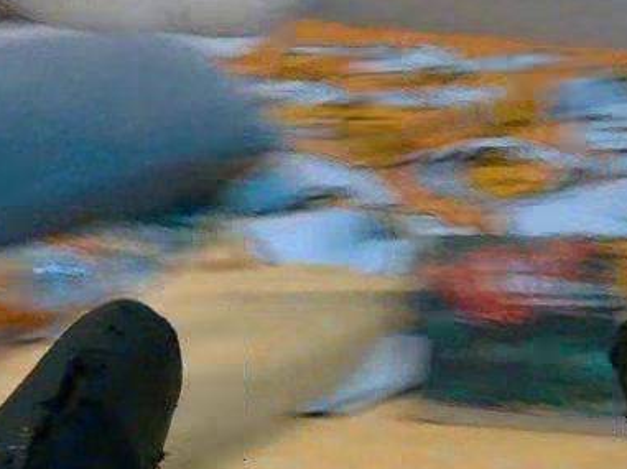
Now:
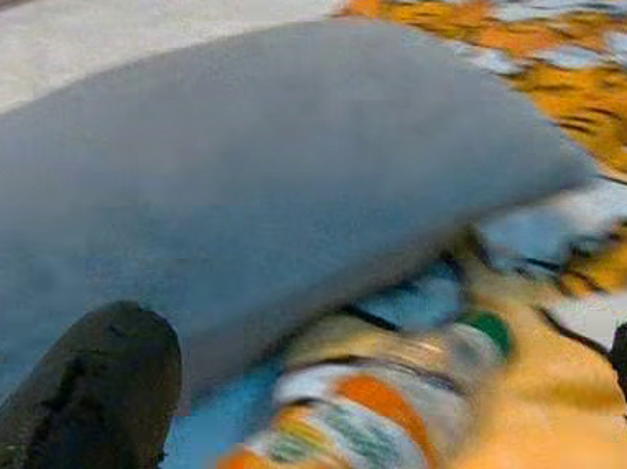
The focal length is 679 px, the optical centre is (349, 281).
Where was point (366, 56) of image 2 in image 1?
[128, 45]
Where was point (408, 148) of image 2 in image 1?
[138, 103]
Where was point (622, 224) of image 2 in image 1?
[332, 189]
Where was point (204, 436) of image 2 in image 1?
out of view
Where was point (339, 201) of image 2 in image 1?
[79, 132]
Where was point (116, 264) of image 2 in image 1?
out of view
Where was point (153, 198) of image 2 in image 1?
out of view
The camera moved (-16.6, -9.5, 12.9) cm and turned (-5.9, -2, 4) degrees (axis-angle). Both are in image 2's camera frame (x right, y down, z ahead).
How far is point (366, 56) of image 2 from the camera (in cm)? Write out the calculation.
Match in image 1: (128, 45)
Lens distortion: small
With the camera's turn undone = (128, 45) rotated by (5.9, 2, -4) degrees = (127, -17)
Shift in x = 127 − 366 = -239 px
Pixels from centre = 127 − 349 = -222 px
Depth = (focal length × move right − pixels from centre × move ahead) ÷ shift = (679 × (-16.6) − (-222) × 12.9) ÷ (-239) = (-11271.4 − (-2863.8)) ÷ (-239) = -8407.6 ÷ (-239) = 35.2 cm
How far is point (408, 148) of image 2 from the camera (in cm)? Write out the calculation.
Match in image 1: (138, 103)
Lens distortion: small
With the camera's turn undone = (138, 103) rotated by (5.9, 2, -4) degrees = (143, 43)
Shift in x = 143 − 408 = -265 px
Pixels from centre = 143 − 349 = -206 px
Depth = (focal length × move right − pixels from centre × move ahead) ÷ shift = (679 × (-16.6) − (-206) × 12.9) ÷ (-265) = (-11271.4 − (-2657.4)) ÷ (-265) = -8614 ÷ (-265) = 32.5 cm
